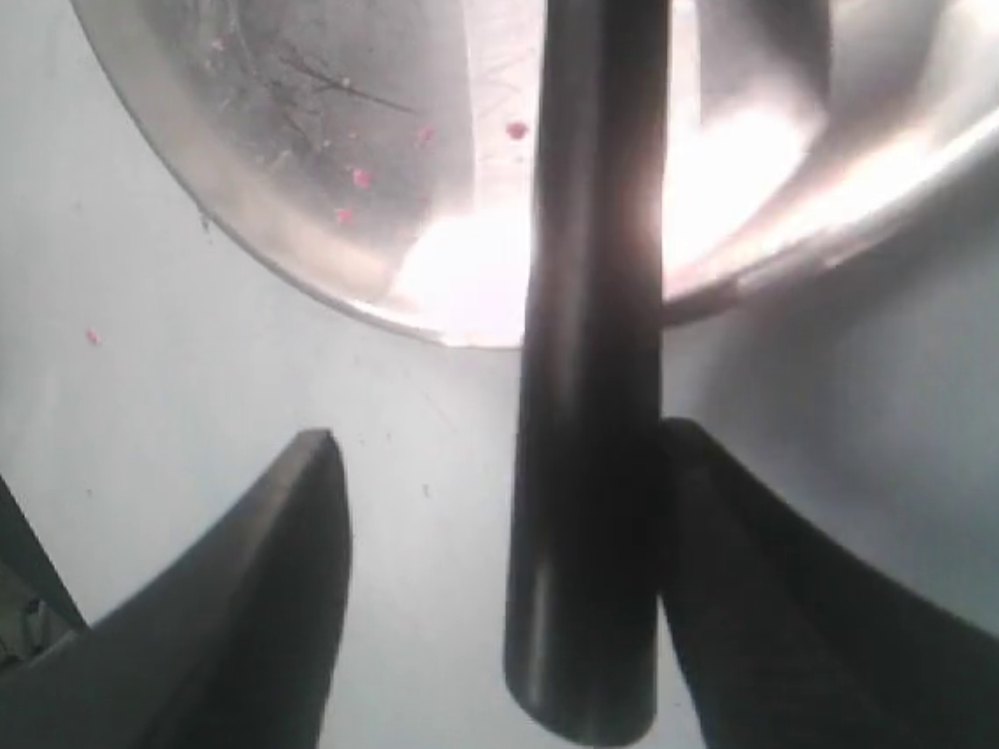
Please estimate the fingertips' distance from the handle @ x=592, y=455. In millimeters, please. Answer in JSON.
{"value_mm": 28}
